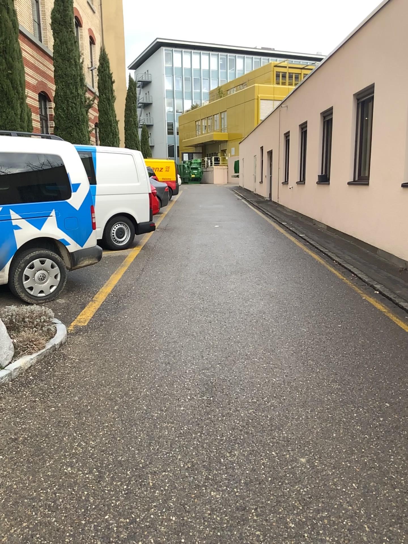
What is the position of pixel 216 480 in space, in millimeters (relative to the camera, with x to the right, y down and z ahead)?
(68, 1072, 2262)

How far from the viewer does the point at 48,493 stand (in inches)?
85.5

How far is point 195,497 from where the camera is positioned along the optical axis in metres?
2.15

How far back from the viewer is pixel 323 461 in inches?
95.4

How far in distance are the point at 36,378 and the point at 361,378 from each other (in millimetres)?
2395

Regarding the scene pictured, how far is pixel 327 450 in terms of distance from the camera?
8.25 feet

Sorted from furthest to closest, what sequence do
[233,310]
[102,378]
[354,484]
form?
[233,310], [102,378], [354,484]

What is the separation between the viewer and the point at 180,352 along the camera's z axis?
3.80 m

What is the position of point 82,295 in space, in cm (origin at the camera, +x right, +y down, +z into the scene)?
(-133, 32, 499)

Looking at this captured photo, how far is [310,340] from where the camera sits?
13.3ft

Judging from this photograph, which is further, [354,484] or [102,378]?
[102,378]

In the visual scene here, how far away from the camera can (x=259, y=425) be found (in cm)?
275

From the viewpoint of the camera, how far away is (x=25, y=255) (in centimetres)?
476

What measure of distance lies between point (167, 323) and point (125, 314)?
0.51 metres

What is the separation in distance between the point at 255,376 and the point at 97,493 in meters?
1.54

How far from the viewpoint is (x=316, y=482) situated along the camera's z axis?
7.41ft

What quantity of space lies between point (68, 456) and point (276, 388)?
147 cm

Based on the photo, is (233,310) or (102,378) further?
(233,310)

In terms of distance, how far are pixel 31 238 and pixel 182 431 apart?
3.12m

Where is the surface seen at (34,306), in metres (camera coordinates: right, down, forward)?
(-1.65, 0.39, 4.41)

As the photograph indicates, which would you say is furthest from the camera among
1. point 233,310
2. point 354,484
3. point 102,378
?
point 233,310

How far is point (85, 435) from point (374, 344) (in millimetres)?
2588
